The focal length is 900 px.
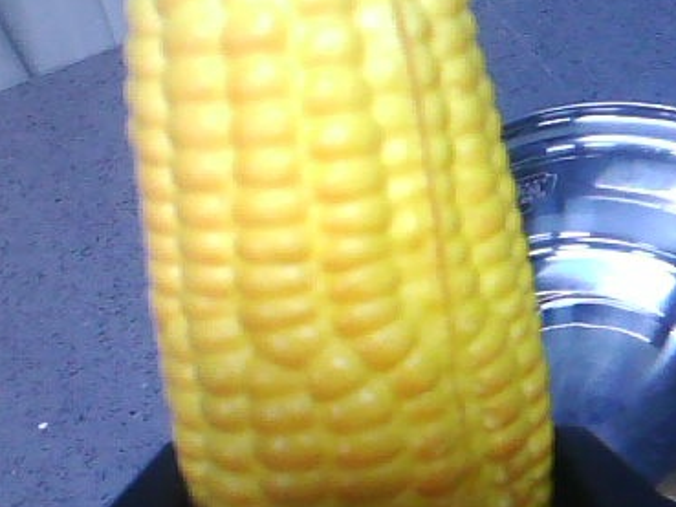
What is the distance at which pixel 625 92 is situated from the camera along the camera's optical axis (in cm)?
58.5

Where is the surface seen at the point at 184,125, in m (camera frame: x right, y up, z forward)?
(-0.015, 0.012, 0.086)

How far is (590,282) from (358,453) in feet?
1.222

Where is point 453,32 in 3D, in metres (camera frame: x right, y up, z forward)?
(0.011, 0.022, 0.090)

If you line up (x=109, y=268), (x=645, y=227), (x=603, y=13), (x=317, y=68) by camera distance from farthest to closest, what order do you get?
(x=603, y=13), (x=109, y=268), (x=645, y=227), (x=317, y=68)

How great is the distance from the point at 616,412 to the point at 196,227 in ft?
1.295

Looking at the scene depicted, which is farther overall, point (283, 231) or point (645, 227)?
point (645, 227)

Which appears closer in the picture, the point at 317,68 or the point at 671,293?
the point at 317,68

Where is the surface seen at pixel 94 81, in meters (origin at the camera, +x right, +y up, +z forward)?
(-0.162, 0.115, 0.614)

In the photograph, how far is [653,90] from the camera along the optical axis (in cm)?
58.6

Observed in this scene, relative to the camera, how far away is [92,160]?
57.5 centimetres

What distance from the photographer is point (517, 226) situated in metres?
0.098

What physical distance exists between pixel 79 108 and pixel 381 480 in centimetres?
55.3

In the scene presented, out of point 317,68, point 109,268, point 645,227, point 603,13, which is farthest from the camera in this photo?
point 603,13

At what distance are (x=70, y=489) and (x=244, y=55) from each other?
1.367 feet

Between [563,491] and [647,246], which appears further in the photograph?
[647,246]

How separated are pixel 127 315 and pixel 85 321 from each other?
0.023 m

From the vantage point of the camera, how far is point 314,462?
0.293 feet

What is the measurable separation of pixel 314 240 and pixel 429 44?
0.072ft

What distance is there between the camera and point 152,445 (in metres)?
0.469

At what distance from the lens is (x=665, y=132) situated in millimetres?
388

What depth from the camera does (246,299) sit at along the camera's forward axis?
0.087m

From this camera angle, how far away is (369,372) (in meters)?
0.087
